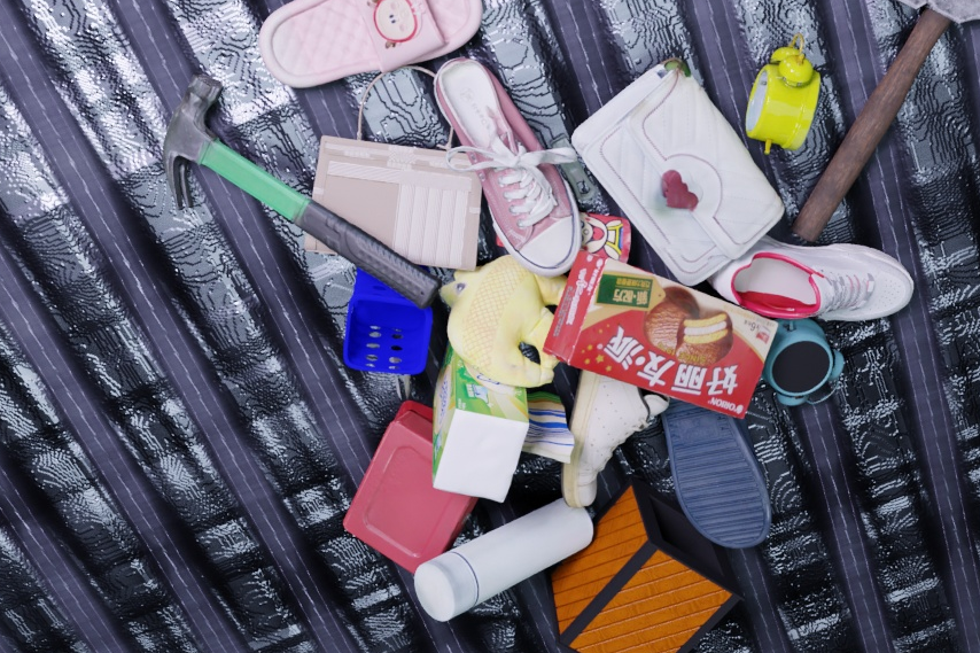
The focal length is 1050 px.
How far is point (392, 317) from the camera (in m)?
1.07
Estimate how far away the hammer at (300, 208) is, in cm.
104.6
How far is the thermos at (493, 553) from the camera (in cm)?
119.7
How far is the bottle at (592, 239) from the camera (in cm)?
111.8
